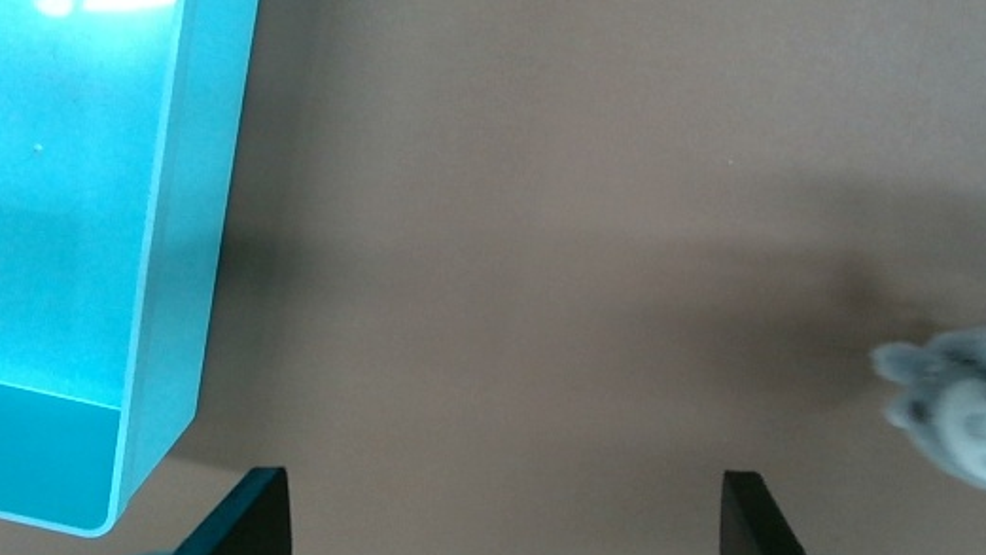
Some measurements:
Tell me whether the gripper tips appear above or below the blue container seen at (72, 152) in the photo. below
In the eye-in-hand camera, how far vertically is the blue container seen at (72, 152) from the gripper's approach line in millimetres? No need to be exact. 87 millimeters up
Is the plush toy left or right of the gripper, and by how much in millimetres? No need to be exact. 194 millimeters right
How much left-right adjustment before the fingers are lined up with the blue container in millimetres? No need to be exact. 265 millimeters left
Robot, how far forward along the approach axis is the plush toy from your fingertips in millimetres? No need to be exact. about 145 millimeters
